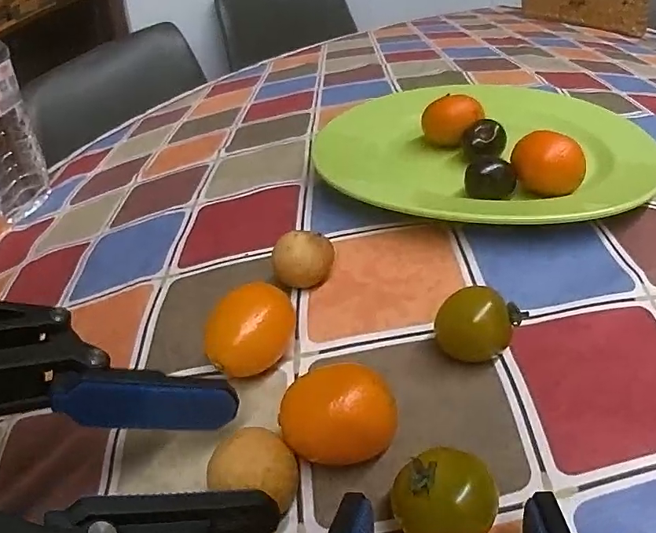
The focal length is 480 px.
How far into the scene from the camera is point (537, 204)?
8.61 inches

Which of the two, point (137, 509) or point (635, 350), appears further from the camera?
point (635, 350)

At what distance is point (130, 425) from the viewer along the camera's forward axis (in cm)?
13.8

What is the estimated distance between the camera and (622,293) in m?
0.180

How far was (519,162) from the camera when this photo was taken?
9.16 inches

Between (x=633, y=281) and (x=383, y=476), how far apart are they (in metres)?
0.143

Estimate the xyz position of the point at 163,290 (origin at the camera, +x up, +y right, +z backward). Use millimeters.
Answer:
(-9, -87, -244)

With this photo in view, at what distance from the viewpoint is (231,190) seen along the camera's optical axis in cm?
32.1

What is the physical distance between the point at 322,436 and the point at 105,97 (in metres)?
0.936

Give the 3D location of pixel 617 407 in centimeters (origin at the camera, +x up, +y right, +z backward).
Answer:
(-4.5, 9.7, -13.7)

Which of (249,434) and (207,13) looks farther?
(207,13)

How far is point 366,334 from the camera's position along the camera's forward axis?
7.38 inches

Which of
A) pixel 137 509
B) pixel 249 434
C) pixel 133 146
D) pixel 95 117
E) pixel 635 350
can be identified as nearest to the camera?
pixel 137 509

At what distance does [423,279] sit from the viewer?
0.683 ft

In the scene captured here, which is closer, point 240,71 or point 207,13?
point 240,71

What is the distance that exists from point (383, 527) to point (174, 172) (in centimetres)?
33.0

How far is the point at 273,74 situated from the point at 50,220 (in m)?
0.348

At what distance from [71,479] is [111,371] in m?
0.064

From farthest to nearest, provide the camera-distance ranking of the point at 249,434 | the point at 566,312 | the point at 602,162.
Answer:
the point at 602,162 > the point at 566,312 > the point at 249,434

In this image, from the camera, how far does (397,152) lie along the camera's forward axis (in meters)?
0.311

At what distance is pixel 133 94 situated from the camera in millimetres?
881

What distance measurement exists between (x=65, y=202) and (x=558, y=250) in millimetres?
409

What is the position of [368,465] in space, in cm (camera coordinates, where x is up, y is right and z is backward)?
(-6.1, 1.1, -14.1)
